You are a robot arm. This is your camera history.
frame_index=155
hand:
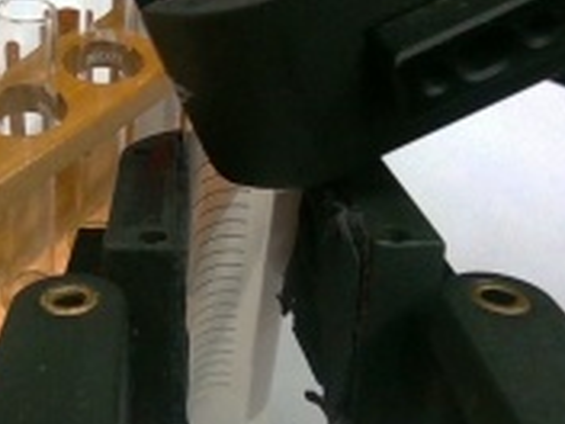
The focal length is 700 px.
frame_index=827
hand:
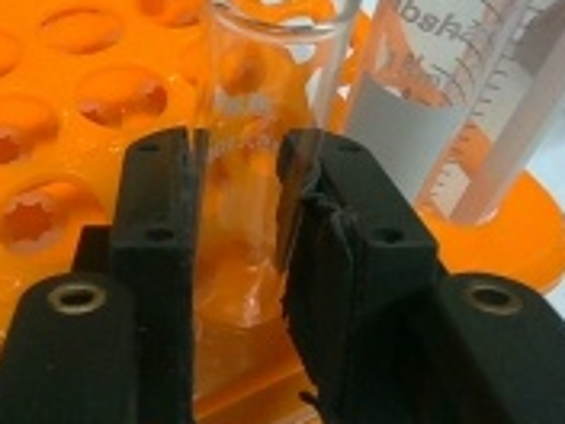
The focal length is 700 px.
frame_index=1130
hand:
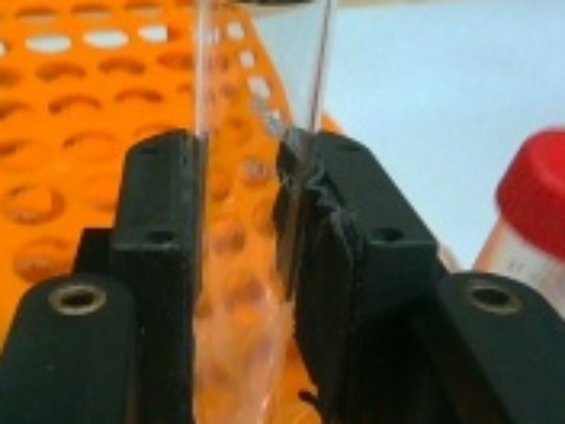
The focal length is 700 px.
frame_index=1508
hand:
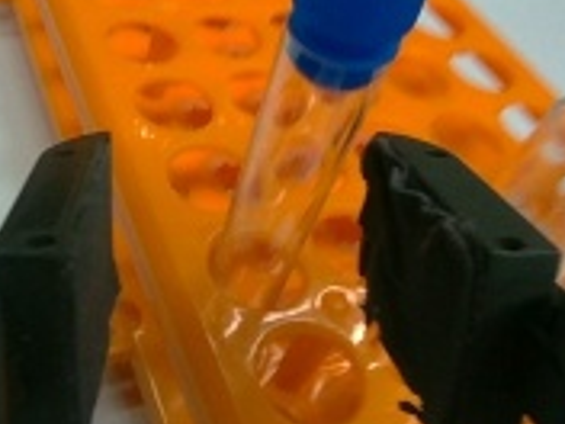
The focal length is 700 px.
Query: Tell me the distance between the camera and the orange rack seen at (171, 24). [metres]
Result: 0.172 meters
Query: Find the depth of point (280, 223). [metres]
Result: 0.111 meters
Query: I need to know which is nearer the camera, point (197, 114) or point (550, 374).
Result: point (550, 374)
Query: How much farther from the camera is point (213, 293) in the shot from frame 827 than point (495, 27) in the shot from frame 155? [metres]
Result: 0.021 meters
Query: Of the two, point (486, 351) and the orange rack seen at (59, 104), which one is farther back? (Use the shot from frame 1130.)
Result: the orange rack seen at (59, 104)
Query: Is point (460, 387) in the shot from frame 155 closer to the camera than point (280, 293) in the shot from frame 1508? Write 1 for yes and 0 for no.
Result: 1
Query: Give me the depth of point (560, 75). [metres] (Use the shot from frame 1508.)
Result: 0.300 meters
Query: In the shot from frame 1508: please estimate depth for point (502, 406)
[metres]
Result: 0.082 meters
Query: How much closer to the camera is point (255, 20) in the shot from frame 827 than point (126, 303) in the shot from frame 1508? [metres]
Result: 0.087 meters
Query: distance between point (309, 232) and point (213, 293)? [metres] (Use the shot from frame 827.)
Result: 0.015 meters
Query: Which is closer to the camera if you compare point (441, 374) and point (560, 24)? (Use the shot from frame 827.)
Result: point (441, 374)
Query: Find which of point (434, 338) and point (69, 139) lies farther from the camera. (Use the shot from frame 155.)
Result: point (69, 139)
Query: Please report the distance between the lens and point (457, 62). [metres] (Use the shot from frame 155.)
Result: 0.069 meters
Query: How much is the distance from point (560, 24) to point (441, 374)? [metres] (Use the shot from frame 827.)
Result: 0.050 meters
